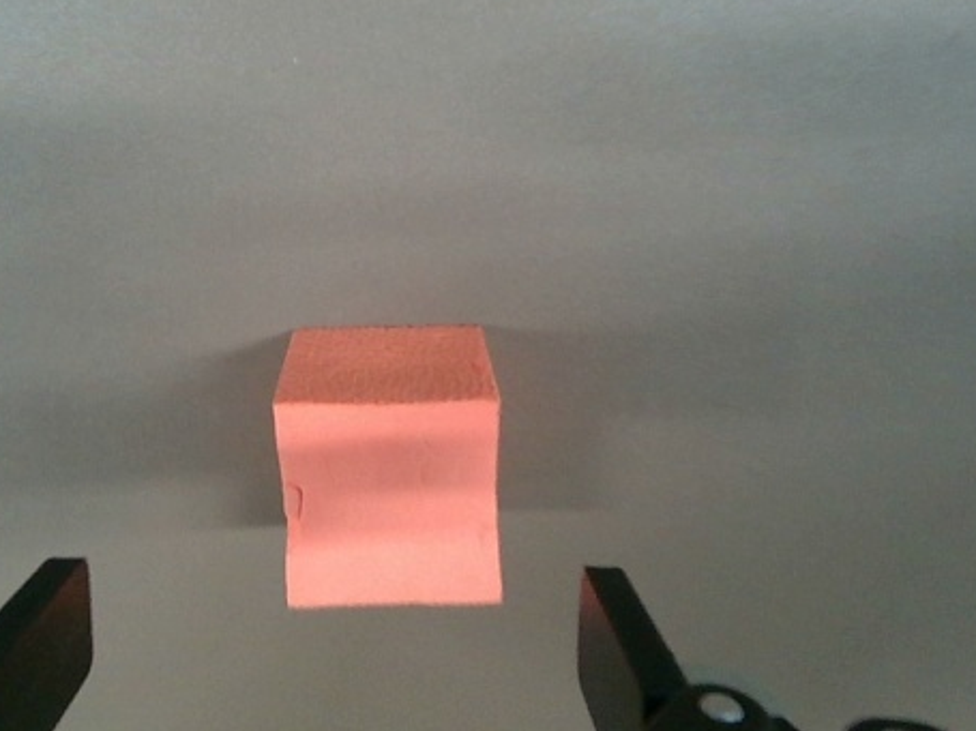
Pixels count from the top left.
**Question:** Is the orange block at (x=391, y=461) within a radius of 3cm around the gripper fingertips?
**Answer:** nope

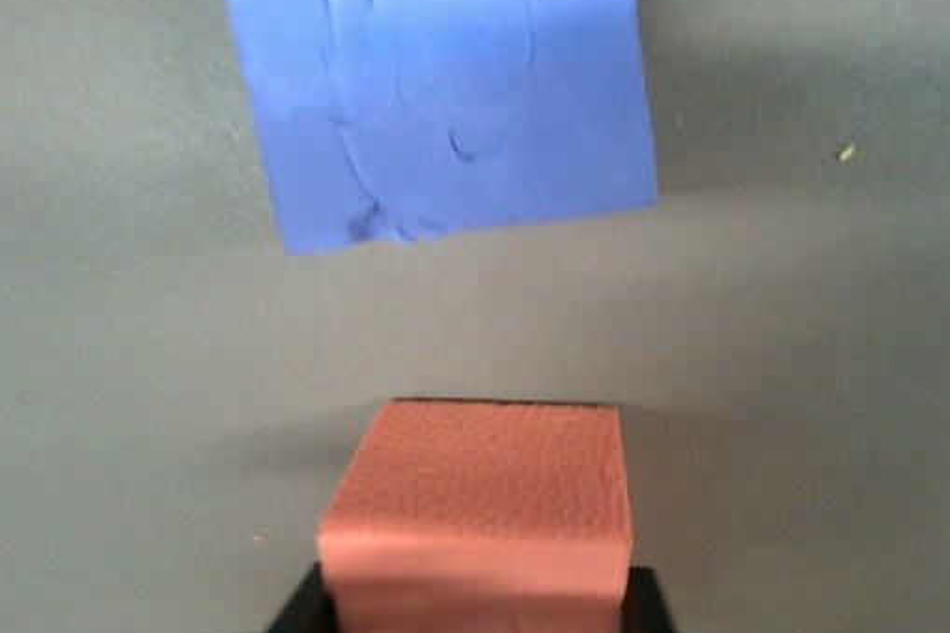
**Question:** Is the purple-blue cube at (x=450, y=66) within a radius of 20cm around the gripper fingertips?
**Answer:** yep

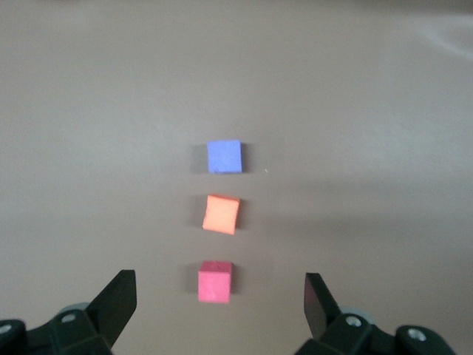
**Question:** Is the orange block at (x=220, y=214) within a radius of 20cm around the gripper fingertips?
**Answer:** nope

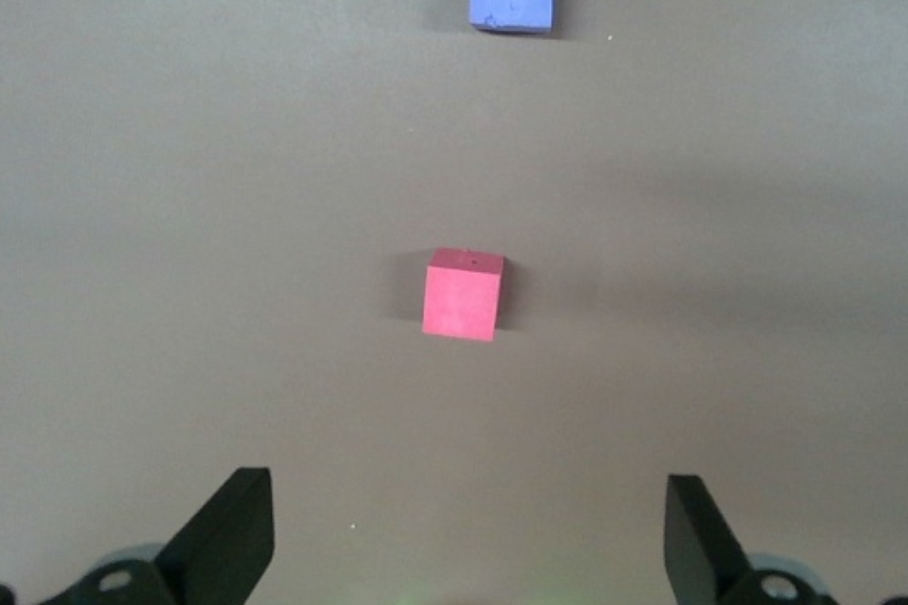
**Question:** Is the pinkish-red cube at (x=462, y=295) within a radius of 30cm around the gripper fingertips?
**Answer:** nope

